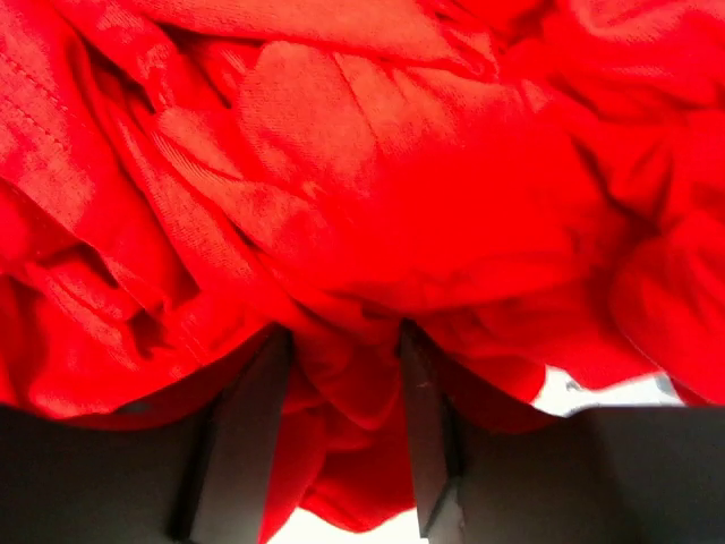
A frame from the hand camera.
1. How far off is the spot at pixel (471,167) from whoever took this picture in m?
roughly 0.101 m
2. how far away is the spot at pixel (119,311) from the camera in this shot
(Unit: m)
roughly 0.124 m
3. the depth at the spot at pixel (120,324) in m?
roughly 0.125 m
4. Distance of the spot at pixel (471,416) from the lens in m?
roughly 0.070 m
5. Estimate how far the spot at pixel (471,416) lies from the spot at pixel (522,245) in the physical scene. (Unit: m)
roughly 0.056 m
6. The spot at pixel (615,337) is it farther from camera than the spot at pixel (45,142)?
yes
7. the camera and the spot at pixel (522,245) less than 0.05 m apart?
no
